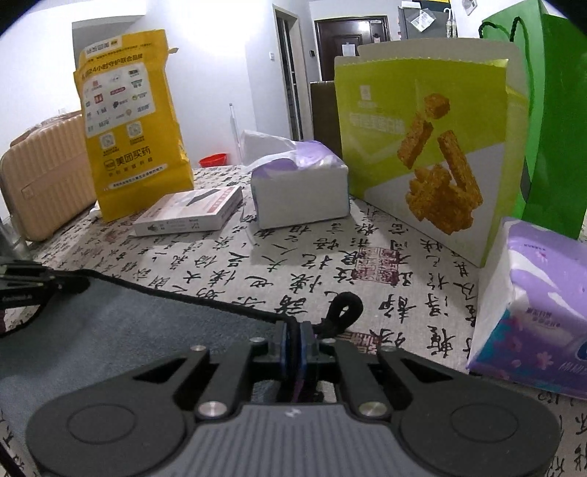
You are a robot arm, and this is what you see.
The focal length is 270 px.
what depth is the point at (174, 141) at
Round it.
39 centimeters

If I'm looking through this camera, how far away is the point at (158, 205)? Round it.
35 centimeters

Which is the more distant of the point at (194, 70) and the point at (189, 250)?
the point at (194, 70)

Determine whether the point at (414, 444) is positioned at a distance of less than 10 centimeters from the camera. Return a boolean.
true

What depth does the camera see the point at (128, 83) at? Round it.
28 centimeters

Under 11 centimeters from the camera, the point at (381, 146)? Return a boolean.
false

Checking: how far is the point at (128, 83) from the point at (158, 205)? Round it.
20 centimeters

